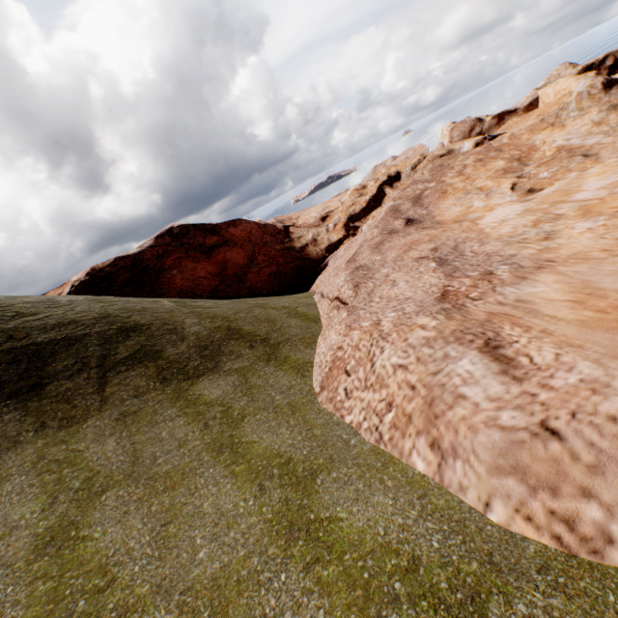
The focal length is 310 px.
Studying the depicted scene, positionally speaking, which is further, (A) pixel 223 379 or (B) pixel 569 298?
(A) pixel 223 379

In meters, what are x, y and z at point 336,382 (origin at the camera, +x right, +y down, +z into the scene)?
(0.72, 1.93, 8.09)

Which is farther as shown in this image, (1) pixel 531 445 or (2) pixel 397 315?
(2) pixel 397 315

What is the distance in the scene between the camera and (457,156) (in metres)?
27.0

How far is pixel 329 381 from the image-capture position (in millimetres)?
8398

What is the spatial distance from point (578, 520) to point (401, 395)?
3.04 m

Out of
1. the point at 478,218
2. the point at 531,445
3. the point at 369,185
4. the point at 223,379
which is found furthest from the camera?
the point at 369,185

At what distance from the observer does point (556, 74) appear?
178 feet

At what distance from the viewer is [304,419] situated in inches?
295

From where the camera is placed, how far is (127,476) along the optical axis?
666 cm

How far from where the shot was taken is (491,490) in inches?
162

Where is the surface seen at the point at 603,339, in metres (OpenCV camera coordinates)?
(5.11, 0.53, 5.36)

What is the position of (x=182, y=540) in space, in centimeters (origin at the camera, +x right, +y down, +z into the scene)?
(-201, 369, 493)

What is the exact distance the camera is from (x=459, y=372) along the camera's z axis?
561 centimetres

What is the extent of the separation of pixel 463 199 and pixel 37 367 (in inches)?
889

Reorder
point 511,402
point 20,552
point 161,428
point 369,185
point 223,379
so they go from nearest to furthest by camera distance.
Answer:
point 511,402, point 20,552, point 161,428, point 223,379, point 369,185

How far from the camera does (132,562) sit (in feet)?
15.5

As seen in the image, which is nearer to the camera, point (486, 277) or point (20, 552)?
point (20, 552)

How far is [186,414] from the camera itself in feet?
28.0

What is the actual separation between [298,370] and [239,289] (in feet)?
57.8

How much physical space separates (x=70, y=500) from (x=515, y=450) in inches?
320

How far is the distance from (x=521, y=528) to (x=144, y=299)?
18.3m

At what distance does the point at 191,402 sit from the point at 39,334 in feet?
23.7
